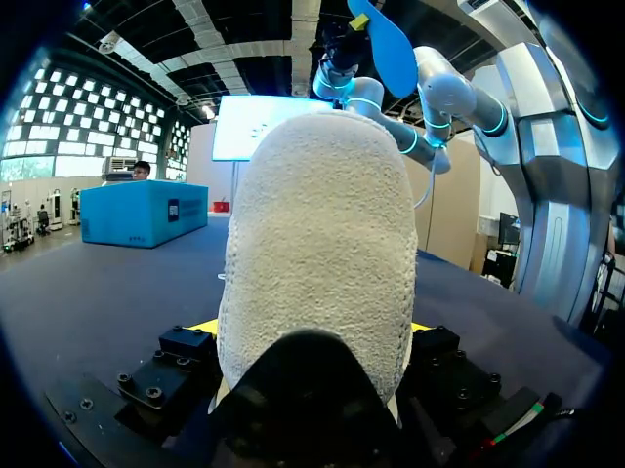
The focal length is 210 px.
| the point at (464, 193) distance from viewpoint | 7 feet |
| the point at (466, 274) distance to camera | 1 foot |
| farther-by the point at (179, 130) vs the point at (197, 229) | 14 feet |
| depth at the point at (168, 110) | 14 feet |
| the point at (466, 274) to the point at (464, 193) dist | 9 feet |
